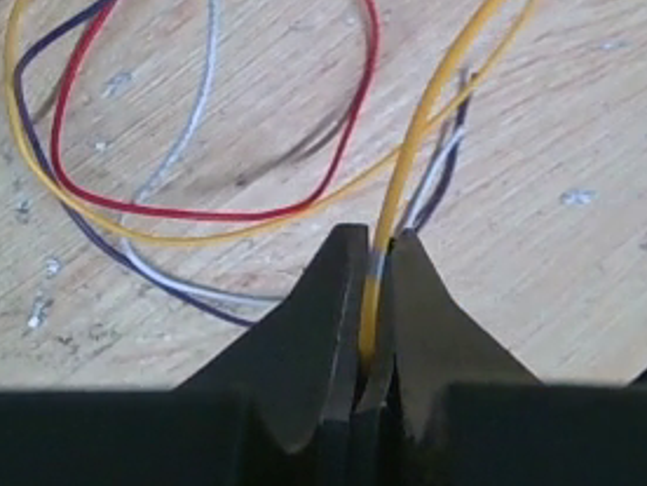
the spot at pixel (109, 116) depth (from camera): 9.1 in
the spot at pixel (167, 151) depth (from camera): 9.4 in
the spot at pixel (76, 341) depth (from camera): 9.8 in
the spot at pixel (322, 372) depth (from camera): 3.4 in
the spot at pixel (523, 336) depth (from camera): 12.0 in
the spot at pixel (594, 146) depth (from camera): 11.3 in
